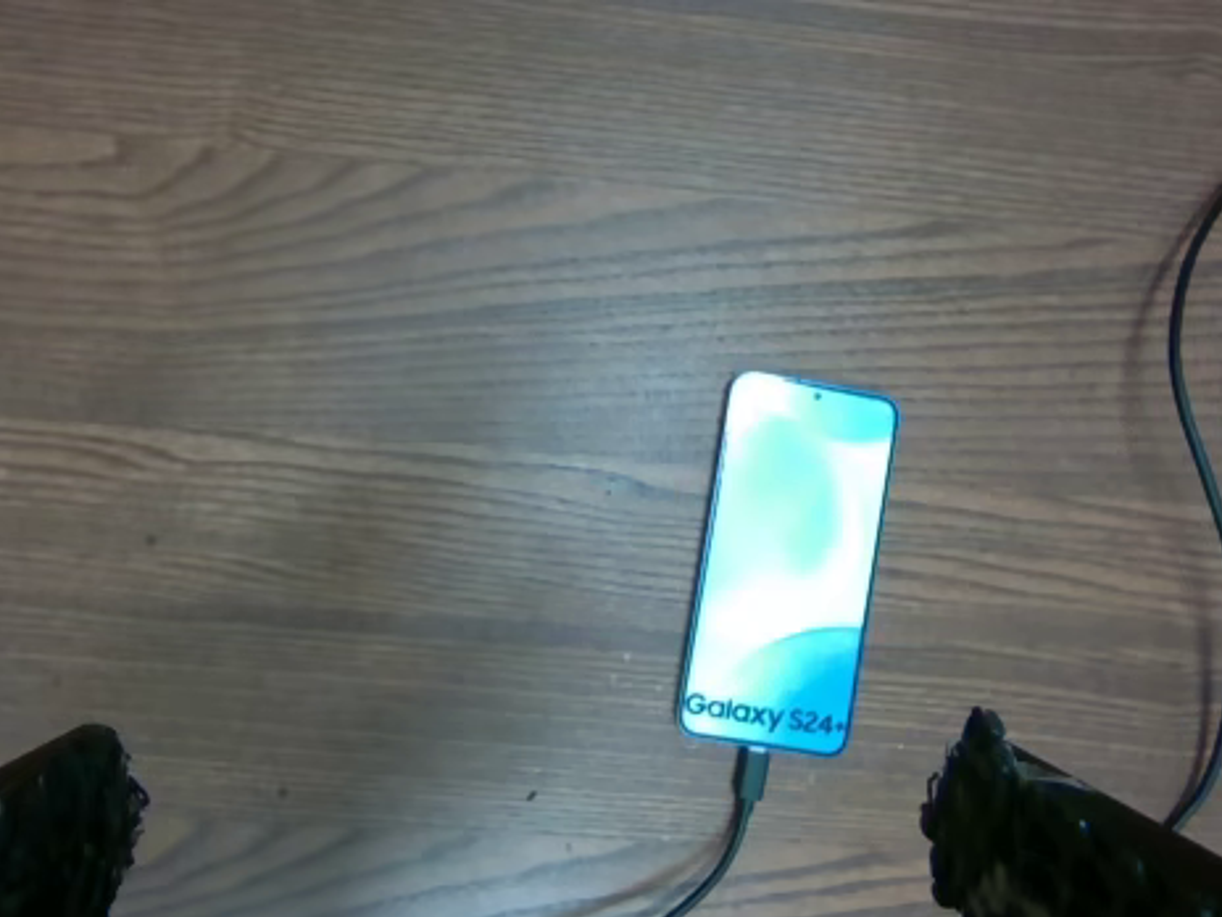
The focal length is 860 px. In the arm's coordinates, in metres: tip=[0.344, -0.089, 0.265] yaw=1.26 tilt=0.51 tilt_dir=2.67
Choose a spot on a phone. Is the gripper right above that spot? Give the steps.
Phone: at (801, 478)
Where the gripper would land: (489, 586)
Offset right in the picture ~ 0.134 m
Offset up in the picture ~ 0.048 m
Picture right, in the arm's axes = (cos(yaw), sin(yaw)) = (cos(1.26), sin(1.26)) = (0.306, 0.952)
Picture up, in the arm's axes = (-sin(yaw), cos(yaw)) = (-0.952, 0.306)
Move = offset right * picture right + offset up * picture up = 0.134 * (0.306, 0.952) + 0.048 * (-0.952, 0.306) = (-0.005, 0.142) m
Goal = tip + move = (0.344, -0.089) + (-0.005, 0.142) = (0.339, 0.053) m
Length of the move = sqrt((-0.005)**2 + 0.142**2) = 0.142 m
Lined up (within 0.02 m)? 0.142 >= 0.02, so no
